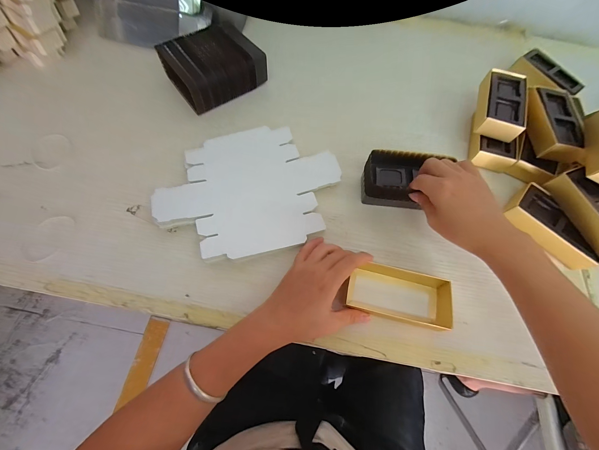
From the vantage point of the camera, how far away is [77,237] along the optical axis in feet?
1.06

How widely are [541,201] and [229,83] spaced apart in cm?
48.8

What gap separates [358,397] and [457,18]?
0.83m

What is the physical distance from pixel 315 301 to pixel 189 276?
15.9 cm

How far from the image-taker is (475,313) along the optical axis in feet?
1.02

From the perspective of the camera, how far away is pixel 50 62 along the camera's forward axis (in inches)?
16.54

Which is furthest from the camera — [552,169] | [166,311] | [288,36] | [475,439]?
[475,439]

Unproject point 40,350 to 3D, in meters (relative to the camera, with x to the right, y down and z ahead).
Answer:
(-0.881, 0.425, 0.864)

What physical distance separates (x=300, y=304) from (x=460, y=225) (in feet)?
0.60

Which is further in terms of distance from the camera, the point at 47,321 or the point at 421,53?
the point at 47,321

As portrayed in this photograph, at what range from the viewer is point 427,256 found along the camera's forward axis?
340 millimetres

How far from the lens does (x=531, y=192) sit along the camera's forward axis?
358 mm

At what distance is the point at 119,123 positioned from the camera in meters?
0.38

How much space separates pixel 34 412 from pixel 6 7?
3.740ft

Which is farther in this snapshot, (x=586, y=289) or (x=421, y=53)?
(x=421, y=53)

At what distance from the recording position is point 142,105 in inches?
15.43

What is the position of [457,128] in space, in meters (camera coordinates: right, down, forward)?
(0.272, -0.166, 0.438)

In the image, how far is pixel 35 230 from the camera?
0.31 m

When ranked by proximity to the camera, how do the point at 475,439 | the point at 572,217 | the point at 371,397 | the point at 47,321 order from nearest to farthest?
1. the point at 572,217
2. the point at 371,397
3. the point at 475,439
4. the point at 47,321

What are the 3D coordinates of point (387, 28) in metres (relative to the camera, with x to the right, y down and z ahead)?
(0.193, -0.430, 0.556)

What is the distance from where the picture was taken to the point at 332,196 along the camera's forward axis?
0.36 meters

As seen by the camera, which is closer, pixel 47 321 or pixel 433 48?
pixel 433 48

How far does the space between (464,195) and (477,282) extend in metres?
0.13
